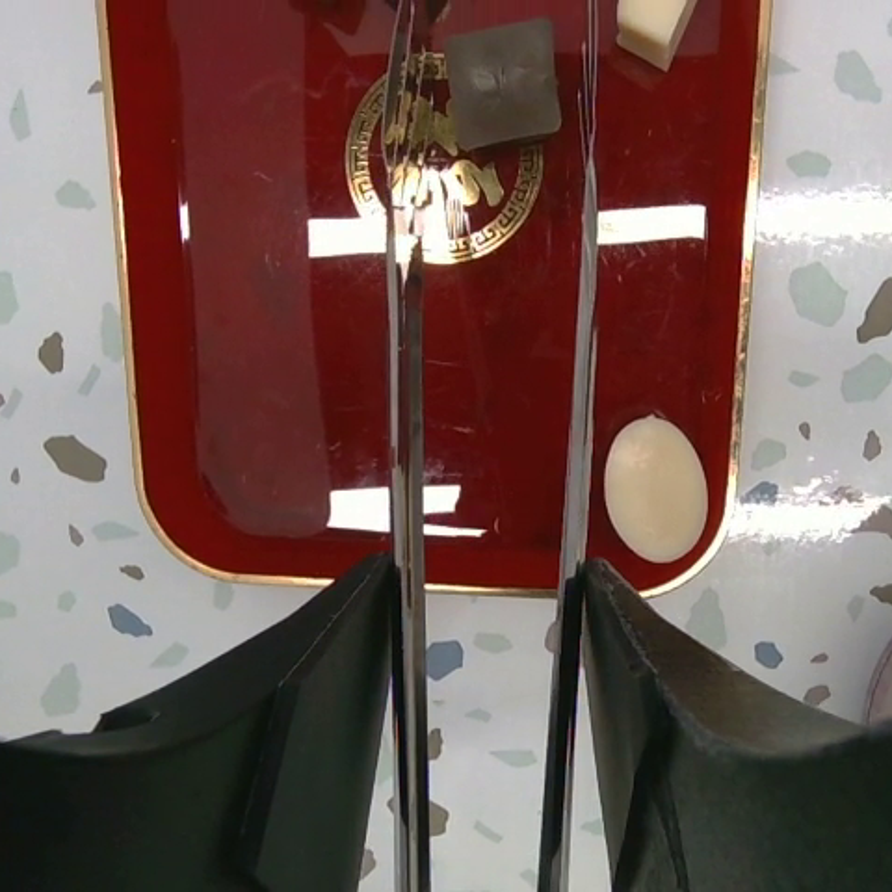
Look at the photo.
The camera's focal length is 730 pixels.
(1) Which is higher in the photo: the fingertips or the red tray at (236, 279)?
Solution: the red tray at (236, 279)
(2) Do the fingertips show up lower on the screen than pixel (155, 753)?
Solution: no
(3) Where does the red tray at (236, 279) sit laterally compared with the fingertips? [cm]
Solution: 7.6 cm to the left
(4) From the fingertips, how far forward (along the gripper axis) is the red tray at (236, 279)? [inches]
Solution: 3.8 in
